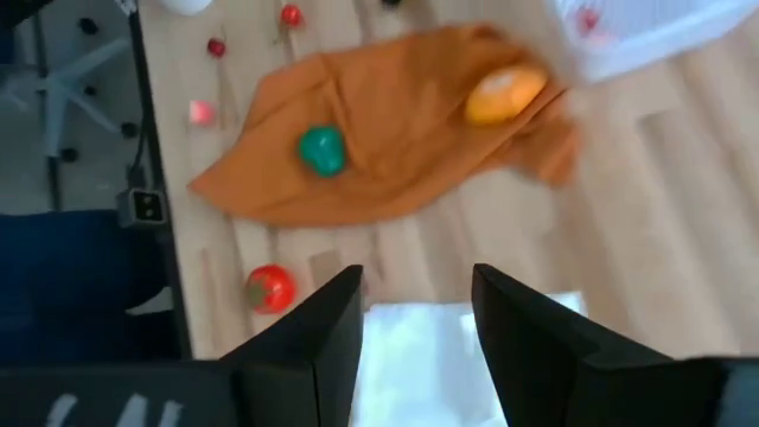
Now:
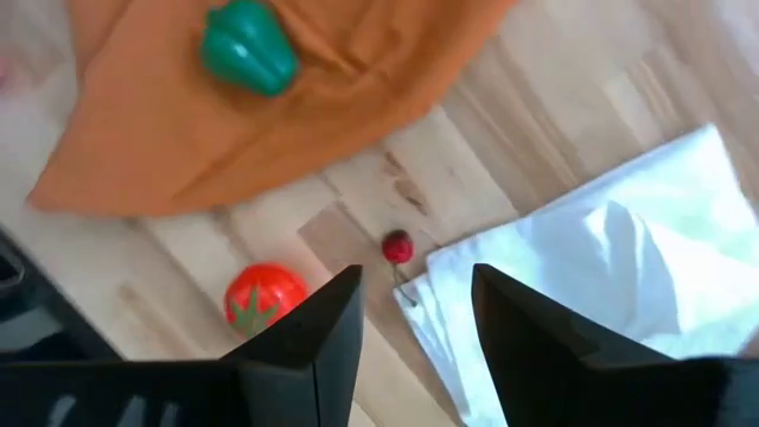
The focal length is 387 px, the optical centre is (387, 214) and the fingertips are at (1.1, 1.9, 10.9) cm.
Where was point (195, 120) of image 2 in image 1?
[282, 176]
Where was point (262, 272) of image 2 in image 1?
[275, 270]
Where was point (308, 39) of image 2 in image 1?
[354, 155]
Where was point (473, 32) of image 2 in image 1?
[442, 181]
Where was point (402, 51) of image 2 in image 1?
[403, 177]
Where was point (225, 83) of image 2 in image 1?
[304, 163]
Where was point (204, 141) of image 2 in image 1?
[283, 188]
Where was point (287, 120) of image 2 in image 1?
[327, 192]
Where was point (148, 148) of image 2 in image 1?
[253, 181]
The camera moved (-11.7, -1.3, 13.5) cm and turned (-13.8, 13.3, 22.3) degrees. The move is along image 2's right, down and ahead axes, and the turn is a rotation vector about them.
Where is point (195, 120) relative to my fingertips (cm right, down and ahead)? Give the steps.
Same point in image 1: (282, 176)
Lens distortion: small
Without the rotation = (282, 176) rotated by (13.8, -13.3, -22.3) degrees = (144, 140)
Parallax in x = 144 - 195 = -51 px
Pixels from centre = 144 - 387 = -243 px
Depth = (focal length * move right - pixels from centre * move ahead) / parallax = (387 * (-11.7) - (-243) * 13.5) / (-51) = (-4527.9 - (-3280.5)) / (-51) = -1247.4 / (-51) = 24.5 cm
Right of the camera: about -12.3 cm
Down from the camera: about -6.0 cm
From the fingertips = (right, down, depth) - fingertips = (-12.3, -6.0, 24.5) - (1.1, 1.9, 10.9) = (-13.4, -7.9, 13.6) cm
Between the fingers? no
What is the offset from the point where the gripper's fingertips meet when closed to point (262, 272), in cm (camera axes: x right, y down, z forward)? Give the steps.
Same point in image 1: (275, 270)
Lens distortion: small
Without the rotation = (275, 270) rotated by (13.8, -13.3, -22.3) degrees = (189, 239)
Parallax in x = 189 - 262 = -73 px
Pixels from centre = 189 - 387 = -198 px
Depth = (focal length * move right - pixels from centre * move ahead) / parallax = (387 * (-11.7) - (-198) * 13.5) / (-73) = (-4527.9 - (-2673)) / (-73) = -1854.9 / (-73) = 25.4 cm
Right of the camera = (x - centre x) * depth / focal length = (262 - 387) * 25.4 / 387 = -8.2 cm
Down from the camera = (y - centre y) * depth / focal length = (272 - 214) * 25.4 / 387 = 3.8 cm
From the fingertips = (right, down, depth) - fingertips = (-8.2, 3.8, 25.4) - (1.1, 1.9, 10.9) = (-9.3, 1.9, 14.5) cm
Between the fingers? no
